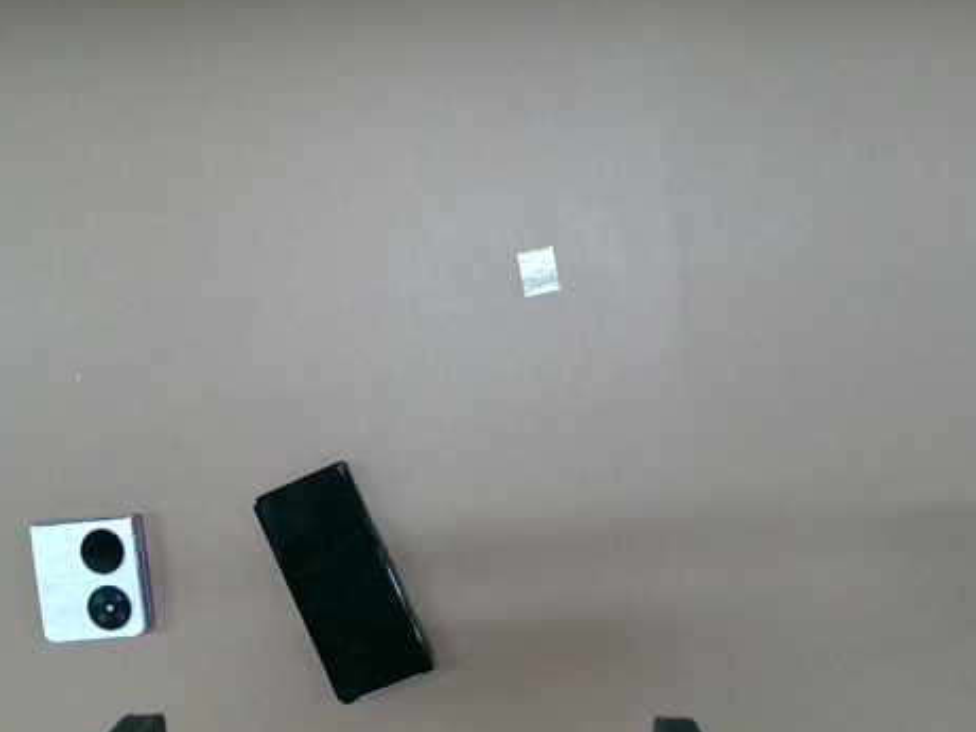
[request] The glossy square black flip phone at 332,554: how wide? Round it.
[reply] 0.07 metres.
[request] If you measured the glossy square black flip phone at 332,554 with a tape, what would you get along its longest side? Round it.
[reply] 0.15 metres.
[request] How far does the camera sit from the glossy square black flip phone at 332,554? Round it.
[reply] 0.56 metres.
